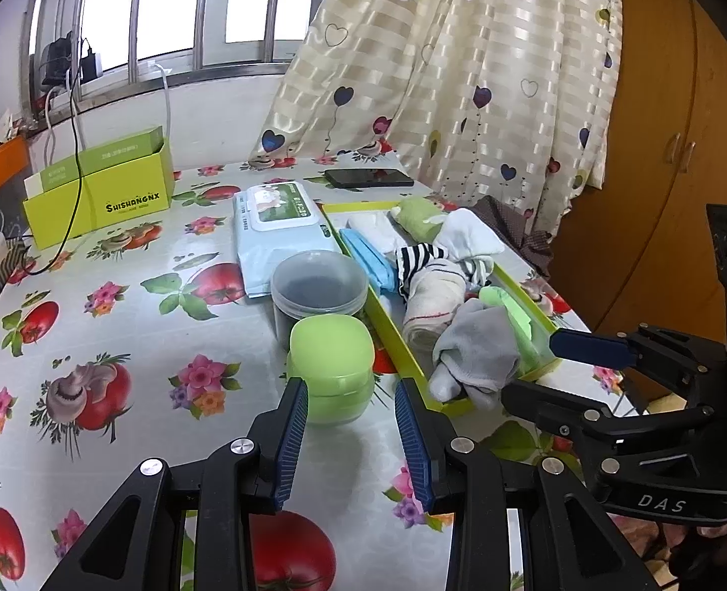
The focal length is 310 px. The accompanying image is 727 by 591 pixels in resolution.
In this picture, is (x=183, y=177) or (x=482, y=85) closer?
(x=183, y=177)

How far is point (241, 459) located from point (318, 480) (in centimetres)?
12.0

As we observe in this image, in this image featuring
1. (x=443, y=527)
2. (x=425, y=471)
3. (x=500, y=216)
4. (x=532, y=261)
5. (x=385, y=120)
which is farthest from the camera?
(x=500, y=216)

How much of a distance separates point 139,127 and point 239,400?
0.60 metres

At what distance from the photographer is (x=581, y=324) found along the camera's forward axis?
0.31m

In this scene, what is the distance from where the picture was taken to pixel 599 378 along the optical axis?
252 millimetres

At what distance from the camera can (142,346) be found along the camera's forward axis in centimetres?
21.5

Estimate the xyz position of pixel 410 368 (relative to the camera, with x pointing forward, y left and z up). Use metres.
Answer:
(0.211, -0.033, -0.051)

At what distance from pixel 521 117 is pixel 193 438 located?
36.41 inches

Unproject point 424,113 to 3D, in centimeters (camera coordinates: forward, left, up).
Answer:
(63.3, -14.9, 43.1)

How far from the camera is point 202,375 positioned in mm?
207

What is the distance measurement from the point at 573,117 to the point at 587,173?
0.19 meters

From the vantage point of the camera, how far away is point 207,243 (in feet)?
1.12

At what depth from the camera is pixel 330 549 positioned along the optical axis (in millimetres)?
131

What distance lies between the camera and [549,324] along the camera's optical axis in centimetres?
25.6

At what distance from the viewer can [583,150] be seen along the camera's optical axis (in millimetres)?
667

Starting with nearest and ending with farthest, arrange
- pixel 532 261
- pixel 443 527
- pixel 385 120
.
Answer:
pixel 443 527 → pixel 385 120 → pixel 532 261

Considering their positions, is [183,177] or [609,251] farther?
[609,251]

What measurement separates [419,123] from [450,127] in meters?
0.08

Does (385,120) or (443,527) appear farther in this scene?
(385,120)

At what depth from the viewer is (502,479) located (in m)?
0.06

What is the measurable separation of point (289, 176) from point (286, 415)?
1.760ft

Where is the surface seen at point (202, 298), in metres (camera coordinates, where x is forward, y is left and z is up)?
(0.270, 0.155, -0.001)
